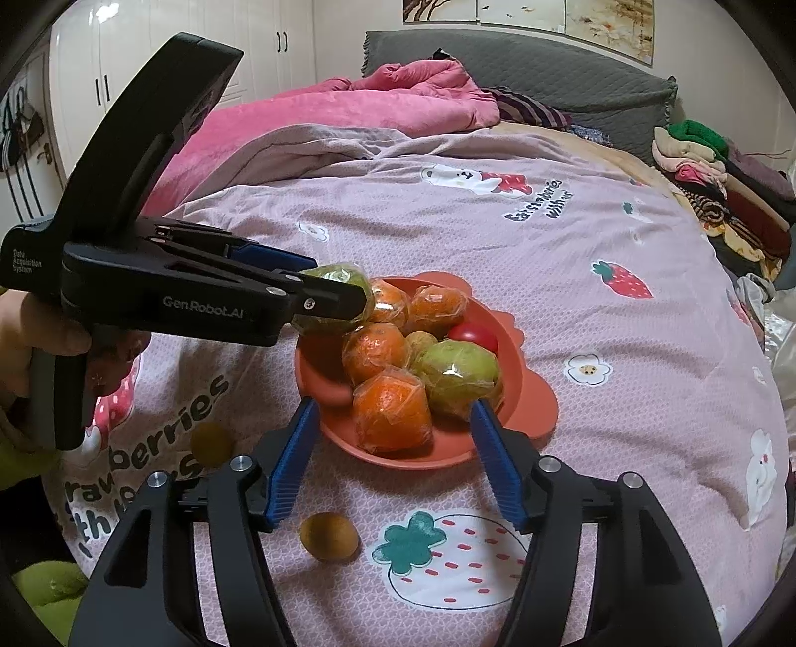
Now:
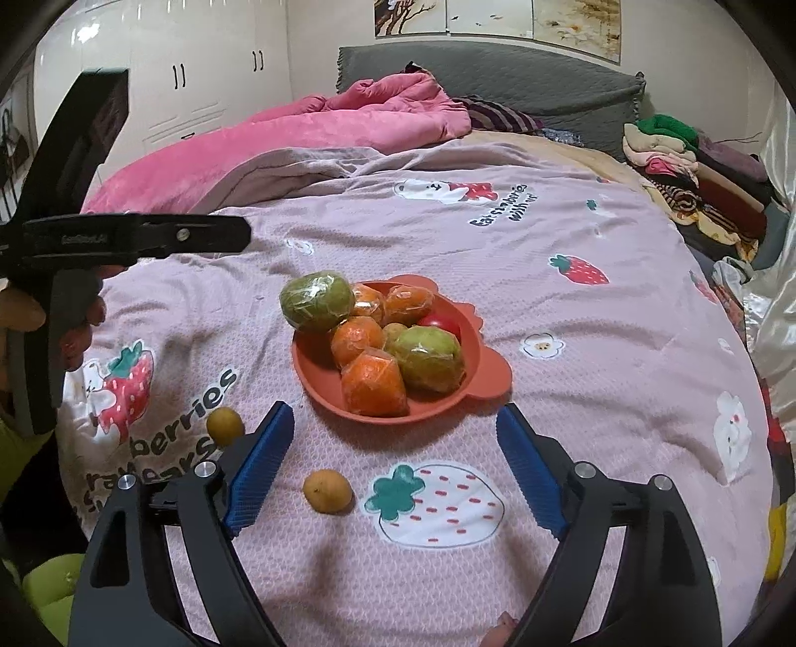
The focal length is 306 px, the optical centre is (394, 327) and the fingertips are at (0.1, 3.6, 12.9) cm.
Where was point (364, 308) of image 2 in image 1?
[385, 311]
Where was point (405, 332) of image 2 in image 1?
[435, 347]
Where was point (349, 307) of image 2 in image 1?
[368, 310]
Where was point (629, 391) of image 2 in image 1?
[677, 428]
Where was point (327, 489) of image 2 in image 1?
[328, 534]
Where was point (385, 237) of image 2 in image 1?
[411, 226]
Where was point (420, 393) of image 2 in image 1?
[447, 422]
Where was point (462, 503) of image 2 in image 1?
[488, 560]
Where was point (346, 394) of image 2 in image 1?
[358, 423]
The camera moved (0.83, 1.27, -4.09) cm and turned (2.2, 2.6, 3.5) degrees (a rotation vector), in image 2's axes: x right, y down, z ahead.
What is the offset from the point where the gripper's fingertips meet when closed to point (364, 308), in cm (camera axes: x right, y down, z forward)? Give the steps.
In image 1: (385, 311)
Lens distortion: small
With the camera's turn undone = (385, 311) rotated by (-2.2, -2.6, -3.5) degrees = (370, 324)
Shift in y = 324 - 308 = 16 px
Pixels from centre = 324 - 327 = -3 px
Depth = (focal length * move down - pixels from centre * move ahead) / shift = (306 * 1.27 - (-3) * (-4.09)) / 16 = (388.62 - 12.27) / 16 = 376.35 / 16 = 23.5 cm
Right of the camera = (x - centre x) * depth / focal length = (364 - 394) * 23.5 / 306 = -2.3 cm
Down from the camera = (y - centre y) * depth / focal length = (308 - 327) * 23.5 / 306 = -1.5 cm
Offset = (right, down, depth) - fingertips = (-2.3, -1.5, 23.5) - (0.1, 3.6, 12.9) = (-2.4, -5.1, 10.6) cm
Between the fingers? no
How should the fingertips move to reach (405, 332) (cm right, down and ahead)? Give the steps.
In image 1: (435, 347)
Lens distortion: small
With the camera's turn undone = (435, 347) rotated by (-2.2, -2.6, -3.5) degrees = (423, 357)
Shift in y = 357 - 332 = 25 px
Pixels from centre = 357 - 327 = 30 px
Depth = (focal length * move down - pixels from centre * move ahead) / shift = (306 * 1.27 - 30 * (-4.09)) / 25 = (388.62 - (-122.7)) / 25 = 511.32 / 25 = 20.5 cm
Right of the camera = (x - centre x) * depth / focal length = (405 - 394) * 20.5 / 306 = 0.7 cm
Down from the camera = (y - centre y) * depth / focal length = (332 - 327) * 20.5 / 306 = 0.3 cm
Offset = (right, down, depth) - fingertips = (0.7, 0.3, 20.5) - (0.1, 3.6, 12.9) = (0.6, -3.3, 7.6) cm
Between the fingers? no
